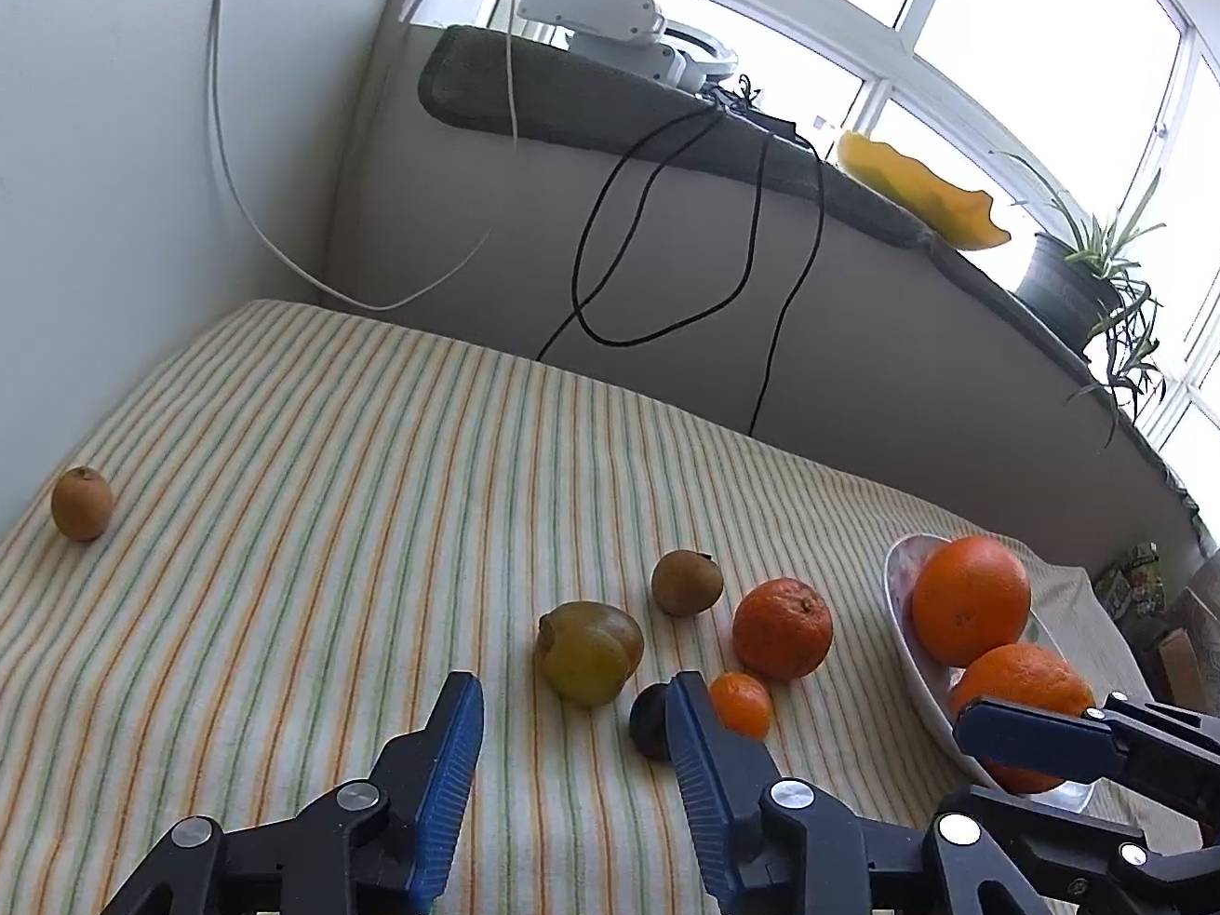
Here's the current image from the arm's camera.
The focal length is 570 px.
Q1. To spot the yellow dish near (922, 192) near the beginning of an edge-to-edge sweep of the photo, should the sweep begin at the left or right edge?
A1. Right.

Q2. Would the yellow dish near (922, 192) have to move rightward in the picture to reach its centre?
A2. No.

